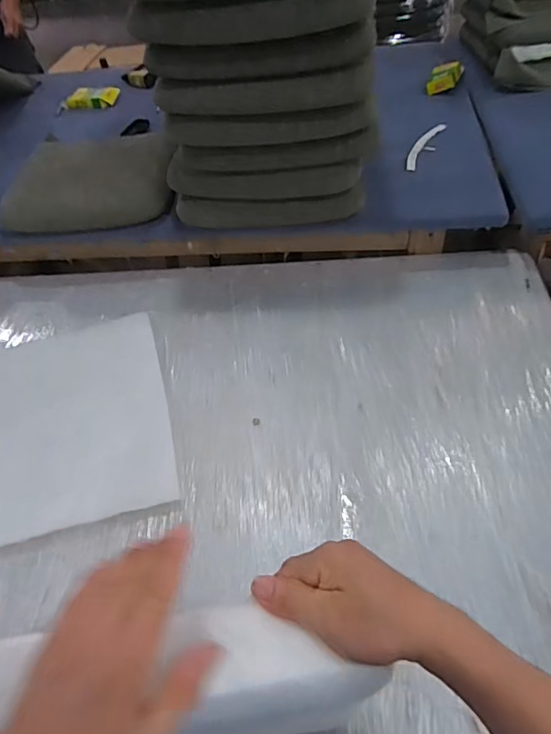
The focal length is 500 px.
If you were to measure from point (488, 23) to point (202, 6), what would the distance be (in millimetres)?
959

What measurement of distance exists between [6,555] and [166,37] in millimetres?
954

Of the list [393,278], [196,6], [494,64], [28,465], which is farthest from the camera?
[494,64]

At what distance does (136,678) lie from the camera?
29.0 centimetres

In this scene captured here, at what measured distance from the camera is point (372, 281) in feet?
3.929

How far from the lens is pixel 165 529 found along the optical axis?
2.893 ft

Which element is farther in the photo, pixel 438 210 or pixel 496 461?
pixel 438 210

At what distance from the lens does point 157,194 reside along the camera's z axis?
3.899ft

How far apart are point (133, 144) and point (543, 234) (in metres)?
1.082

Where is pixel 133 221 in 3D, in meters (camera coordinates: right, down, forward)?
(-0.342, -0.352, 1.196)

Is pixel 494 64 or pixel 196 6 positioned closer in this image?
pixel 196 6

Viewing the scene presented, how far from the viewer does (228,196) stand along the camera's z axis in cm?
113.7

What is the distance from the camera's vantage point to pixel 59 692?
0.897 ft

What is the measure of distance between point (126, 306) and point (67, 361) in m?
0.205

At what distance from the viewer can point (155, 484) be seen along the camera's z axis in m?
0.932

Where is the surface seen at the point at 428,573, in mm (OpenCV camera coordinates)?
(246, 333, 795)

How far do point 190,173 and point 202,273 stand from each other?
10.65 inches

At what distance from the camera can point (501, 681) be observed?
32.0 centimetres

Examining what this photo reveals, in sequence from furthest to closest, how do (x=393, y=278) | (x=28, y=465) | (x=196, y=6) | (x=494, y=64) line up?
(x=494, y=64) → (x=393, y=278) → (x=28, y=465) → (x=196, y=6)

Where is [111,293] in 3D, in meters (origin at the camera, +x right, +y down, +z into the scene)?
(-0.430, -0.192, 1.297)

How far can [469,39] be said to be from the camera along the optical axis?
4.968 ft

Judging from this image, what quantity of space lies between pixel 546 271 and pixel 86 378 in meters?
1.133
